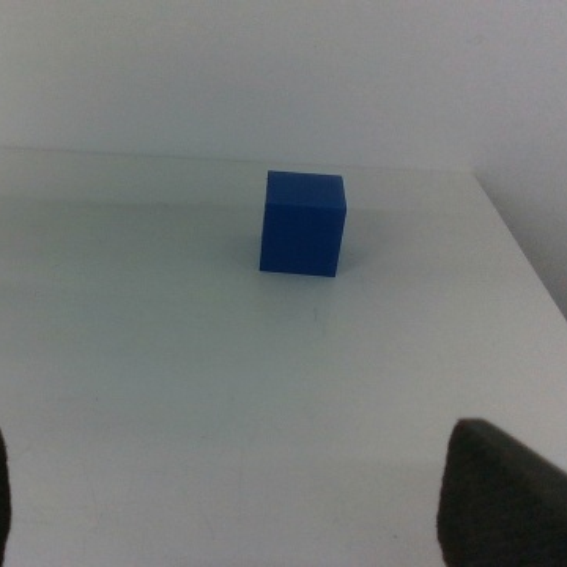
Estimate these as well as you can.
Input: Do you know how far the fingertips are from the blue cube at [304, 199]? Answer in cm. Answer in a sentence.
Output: The blue cube at [304, 199] sits 34.6 cm from the gripper's fingertips.
